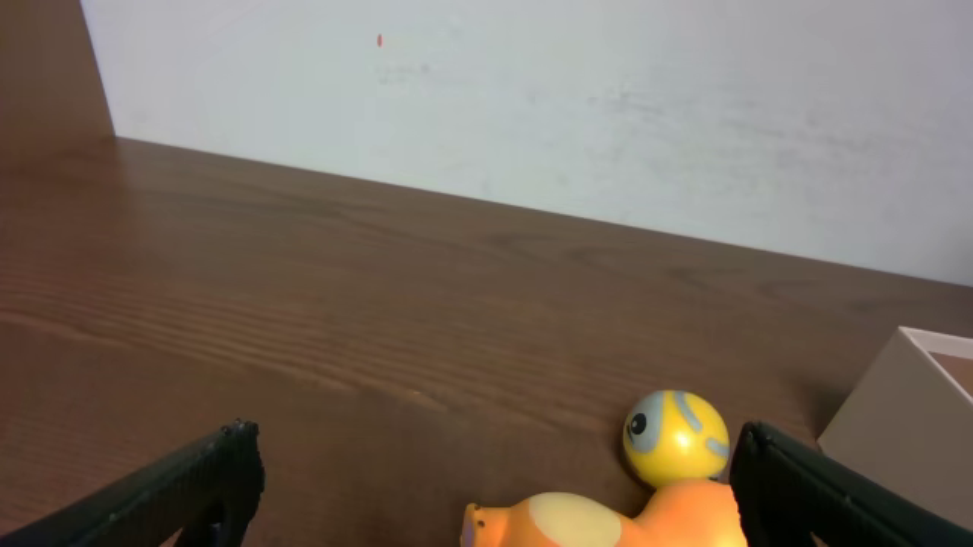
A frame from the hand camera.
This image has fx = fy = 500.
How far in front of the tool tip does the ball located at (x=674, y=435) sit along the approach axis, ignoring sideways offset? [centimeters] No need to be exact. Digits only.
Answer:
13
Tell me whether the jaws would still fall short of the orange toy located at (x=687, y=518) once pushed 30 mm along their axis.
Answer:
Yes
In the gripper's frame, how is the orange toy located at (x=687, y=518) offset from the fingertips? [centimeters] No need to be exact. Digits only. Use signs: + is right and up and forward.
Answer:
[9, -12, 7]
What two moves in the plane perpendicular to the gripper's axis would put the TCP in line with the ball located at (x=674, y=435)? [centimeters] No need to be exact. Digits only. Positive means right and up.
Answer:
[10, -12]
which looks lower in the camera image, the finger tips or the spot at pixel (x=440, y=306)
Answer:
The finger tips
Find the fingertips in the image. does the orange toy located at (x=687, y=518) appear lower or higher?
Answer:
Lower
